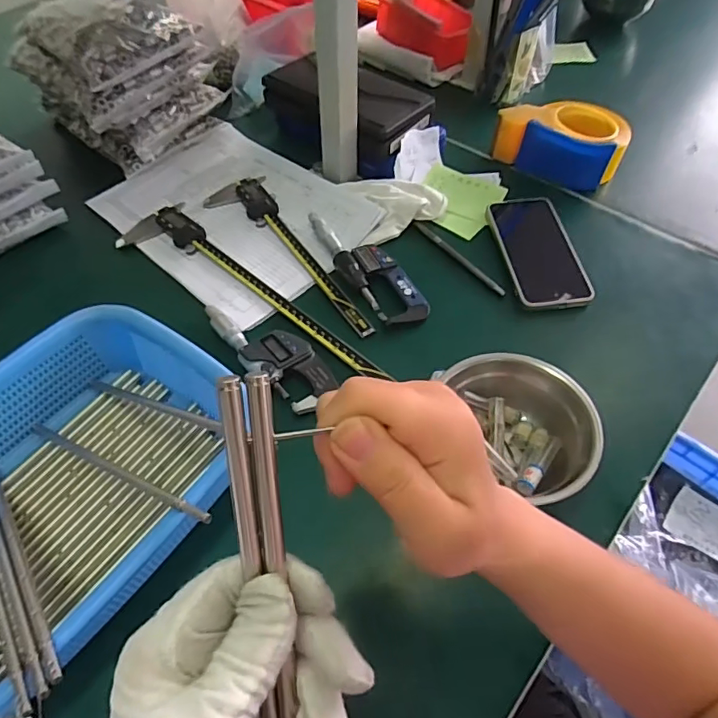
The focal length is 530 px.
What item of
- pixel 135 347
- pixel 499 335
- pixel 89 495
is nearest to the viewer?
pixel 89 495

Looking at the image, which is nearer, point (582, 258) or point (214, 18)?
point (582, 258)

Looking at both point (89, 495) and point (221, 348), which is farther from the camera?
point (221, 348)

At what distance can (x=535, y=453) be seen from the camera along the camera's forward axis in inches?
16.77

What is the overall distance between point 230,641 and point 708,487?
0.838 meters

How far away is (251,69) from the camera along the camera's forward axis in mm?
664

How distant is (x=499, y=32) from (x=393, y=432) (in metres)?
0.676

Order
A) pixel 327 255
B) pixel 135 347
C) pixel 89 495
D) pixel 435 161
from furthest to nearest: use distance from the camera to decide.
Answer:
pixel 435 161 > pixel 327 255 > pixel 135 347 > pixel 89 495

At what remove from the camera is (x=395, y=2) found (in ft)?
2.500

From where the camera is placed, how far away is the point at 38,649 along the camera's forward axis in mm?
287

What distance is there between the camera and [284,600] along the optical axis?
182mm

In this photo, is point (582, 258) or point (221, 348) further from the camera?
point (582, 258)

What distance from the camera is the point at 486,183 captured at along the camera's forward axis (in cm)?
62.1

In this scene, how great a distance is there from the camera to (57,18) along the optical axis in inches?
23.29

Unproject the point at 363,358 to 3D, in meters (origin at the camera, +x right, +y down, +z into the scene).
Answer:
(0.003, 0.000, 0.491)

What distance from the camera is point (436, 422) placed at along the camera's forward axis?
0.187 metres

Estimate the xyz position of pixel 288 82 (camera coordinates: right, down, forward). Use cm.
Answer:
(-9.0, -34.8, 67.5)

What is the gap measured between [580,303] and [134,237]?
1.566ft

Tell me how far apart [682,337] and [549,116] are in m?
0.294

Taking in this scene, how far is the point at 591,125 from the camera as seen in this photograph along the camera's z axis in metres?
0.623

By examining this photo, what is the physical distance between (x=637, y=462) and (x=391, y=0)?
70.1 centimetres

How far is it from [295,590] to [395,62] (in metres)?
0.768

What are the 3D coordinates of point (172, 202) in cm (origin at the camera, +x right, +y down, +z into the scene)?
(-22.0, -18.4, 62.4)
